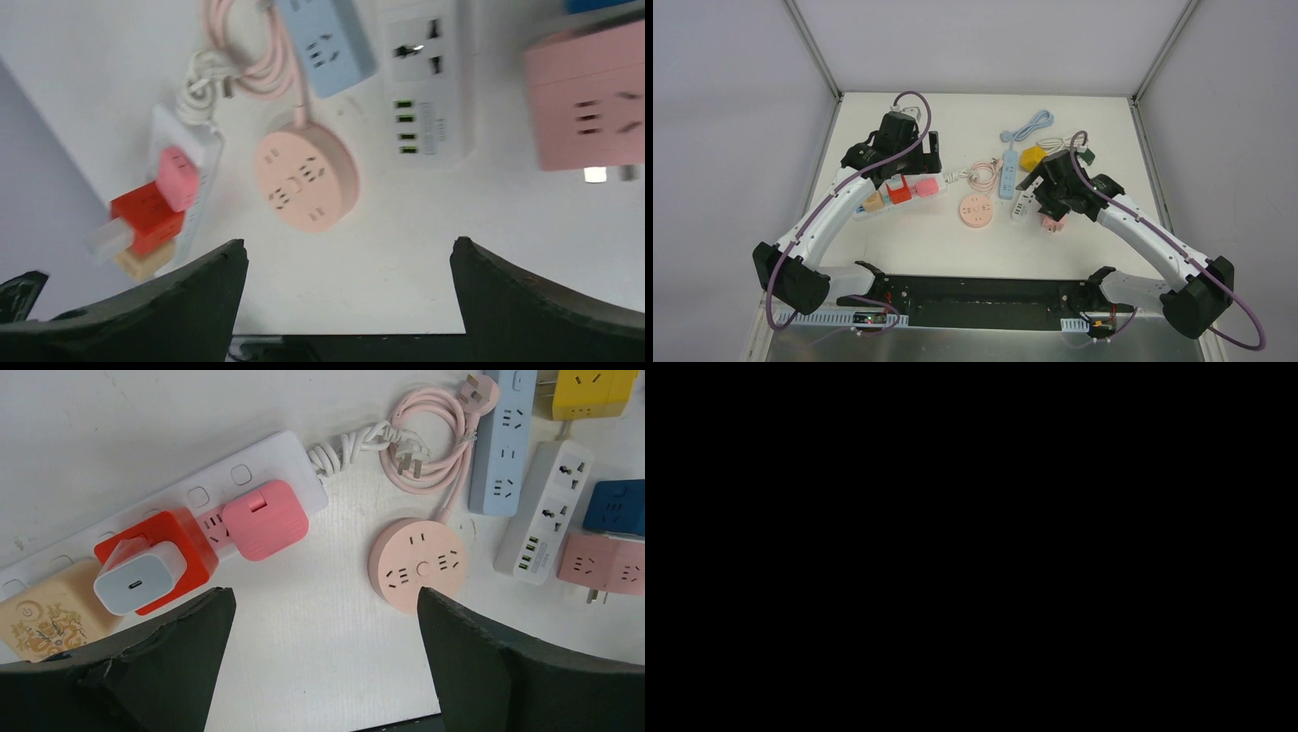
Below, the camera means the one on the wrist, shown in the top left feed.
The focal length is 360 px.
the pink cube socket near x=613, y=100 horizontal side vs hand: Right.
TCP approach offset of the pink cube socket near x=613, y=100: 0.047 m.
